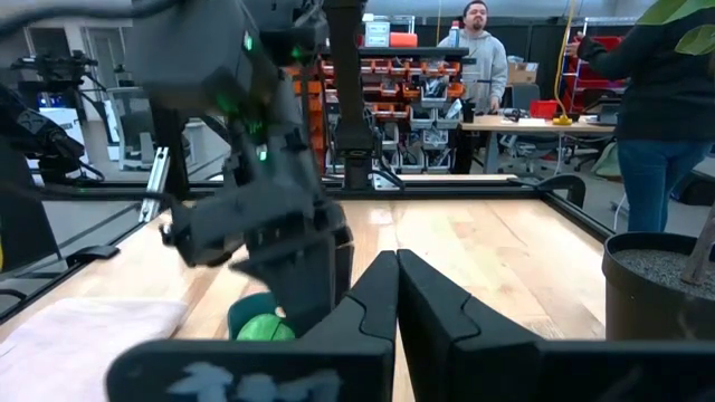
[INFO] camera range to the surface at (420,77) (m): 2.01
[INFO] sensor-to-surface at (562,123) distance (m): 2.18
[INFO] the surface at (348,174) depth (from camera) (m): 0.71
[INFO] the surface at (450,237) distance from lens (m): 0.55
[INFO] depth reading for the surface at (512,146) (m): 3.53
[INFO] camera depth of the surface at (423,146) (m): 2.19
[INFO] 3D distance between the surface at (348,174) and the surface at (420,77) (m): 1.49
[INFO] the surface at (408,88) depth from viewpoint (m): 2.04
